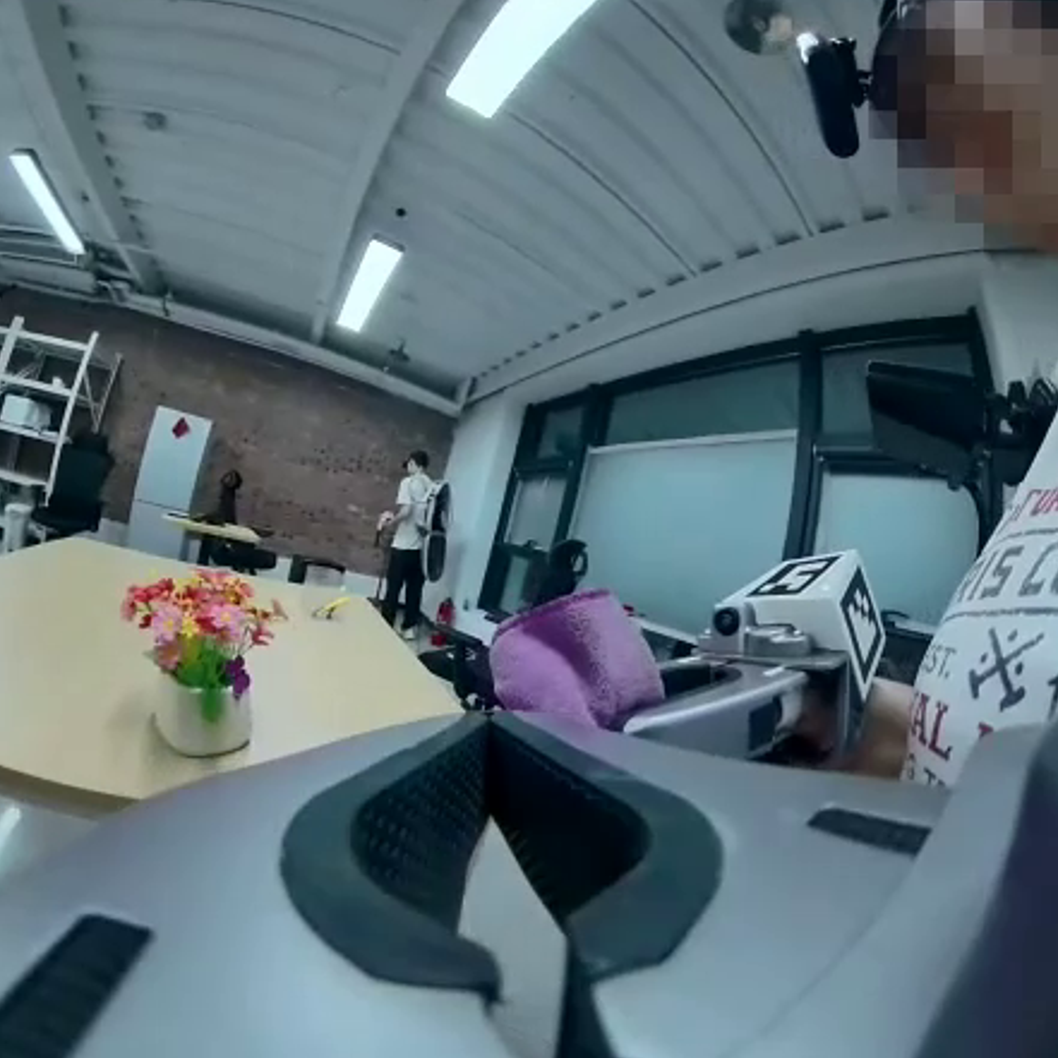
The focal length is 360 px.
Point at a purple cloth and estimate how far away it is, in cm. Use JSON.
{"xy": [572, 656], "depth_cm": 14.9}
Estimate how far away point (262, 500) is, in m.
3.574
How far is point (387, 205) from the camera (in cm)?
174.8
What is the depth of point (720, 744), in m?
0.123
